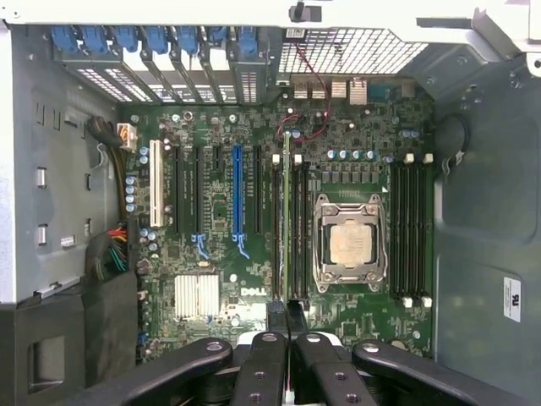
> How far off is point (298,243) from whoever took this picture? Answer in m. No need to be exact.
It's 0.35 m away.
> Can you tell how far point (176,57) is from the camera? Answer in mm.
Roughly 233 mm.
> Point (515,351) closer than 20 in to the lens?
yes
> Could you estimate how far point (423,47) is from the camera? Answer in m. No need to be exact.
I'd say 0.25 m.
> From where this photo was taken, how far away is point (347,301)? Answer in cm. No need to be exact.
Roughly 35 cm from the viewpoint.
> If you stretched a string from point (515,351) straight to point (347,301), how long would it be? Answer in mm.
I get 148 mm.
